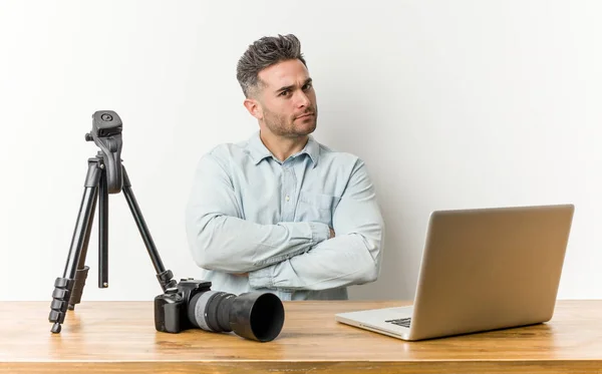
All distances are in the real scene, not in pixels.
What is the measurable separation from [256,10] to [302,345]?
6.88ft

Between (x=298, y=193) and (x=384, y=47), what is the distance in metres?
0.84

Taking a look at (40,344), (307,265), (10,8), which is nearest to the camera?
(40,344)

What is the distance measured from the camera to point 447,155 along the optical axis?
11.1 ft

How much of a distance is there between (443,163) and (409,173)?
153 millimetres

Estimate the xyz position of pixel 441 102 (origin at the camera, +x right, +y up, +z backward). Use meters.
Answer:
(0.61, 0.36, -3.36)

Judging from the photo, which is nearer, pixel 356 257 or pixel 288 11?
pixel 356 257

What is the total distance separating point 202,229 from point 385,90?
45.3 inches

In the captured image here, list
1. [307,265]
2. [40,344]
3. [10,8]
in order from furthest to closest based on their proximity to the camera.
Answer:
1. [10,8]
2. [307,265]
3. [40,344]

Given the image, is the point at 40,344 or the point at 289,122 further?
the point at 289,122

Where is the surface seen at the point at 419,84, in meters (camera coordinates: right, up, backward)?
(0.51, 0.44, -3.36)

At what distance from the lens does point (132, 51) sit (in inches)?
130

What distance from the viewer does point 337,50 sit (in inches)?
132

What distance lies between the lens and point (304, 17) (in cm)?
332

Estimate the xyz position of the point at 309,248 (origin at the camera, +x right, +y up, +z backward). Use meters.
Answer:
(0.03, -0.21, -2.66)

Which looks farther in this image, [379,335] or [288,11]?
[288,11]

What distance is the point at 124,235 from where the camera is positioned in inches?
131

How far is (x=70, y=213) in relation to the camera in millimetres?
3328

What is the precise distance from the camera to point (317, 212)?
2.89m

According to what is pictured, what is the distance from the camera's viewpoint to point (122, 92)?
10.8 ft

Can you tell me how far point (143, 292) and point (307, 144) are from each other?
1.02 m

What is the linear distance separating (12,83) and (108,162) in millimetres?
1730

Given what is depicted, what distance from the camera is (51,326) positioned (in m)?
1.74
